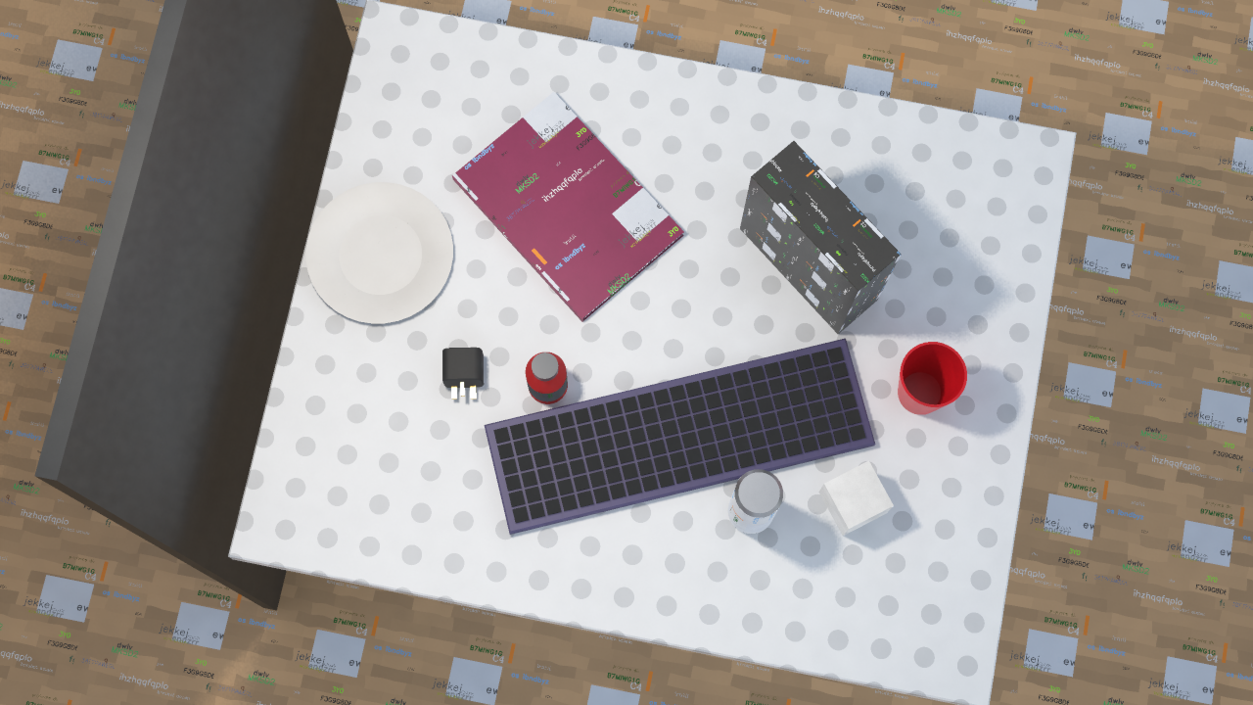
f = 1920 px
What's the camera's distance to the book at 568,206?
2.28 m

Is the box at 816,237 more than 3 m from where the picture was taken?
no

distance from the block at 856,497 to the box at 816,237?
0.30 m

